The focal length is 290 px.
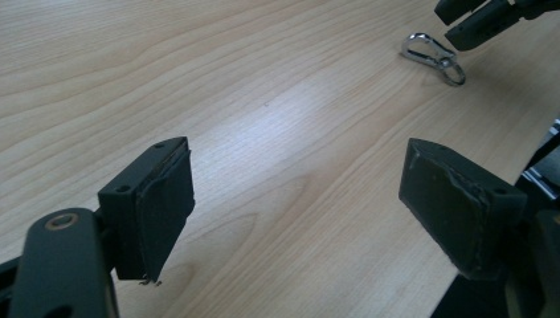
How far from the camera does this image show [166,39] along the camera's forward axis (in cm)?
19.1

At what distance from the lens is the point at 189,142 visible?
0.537 feet

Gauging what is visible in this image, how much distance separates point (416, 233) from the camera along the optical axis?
17.6cm

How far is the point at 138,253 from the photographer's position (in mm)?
71

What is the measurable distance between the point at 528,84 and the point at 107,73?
0.365 metres

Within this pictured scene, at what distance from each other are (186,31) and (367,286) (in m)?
0.198

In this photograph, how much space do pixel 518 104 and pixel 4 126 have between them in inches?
14.83

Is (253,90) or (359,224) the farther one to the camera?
(253,90)

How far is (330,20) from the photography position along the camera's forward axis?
0.244m

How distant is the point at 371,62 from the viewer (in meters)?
0.233

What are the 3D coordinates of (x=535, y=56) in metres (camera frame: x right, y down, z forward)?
(0.274, -0.110, 0.307)

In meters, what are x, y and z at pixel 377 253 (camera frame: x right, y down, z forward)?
(0.056, 0.054, 0.164)

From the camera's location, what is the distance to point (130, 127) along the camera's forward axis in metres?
0.158

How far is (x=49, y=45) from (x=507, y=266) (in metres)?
0.235

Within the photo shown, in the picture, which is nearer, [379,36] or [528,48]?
[379,36]

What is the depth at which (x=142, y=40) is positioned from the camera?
0.609ft

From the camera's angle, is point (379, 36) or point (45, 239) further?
point (379, 36)

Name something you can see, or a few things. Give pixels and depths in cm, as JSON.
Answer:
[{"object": "clip", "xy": [432, 57], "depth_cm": 24.9}]
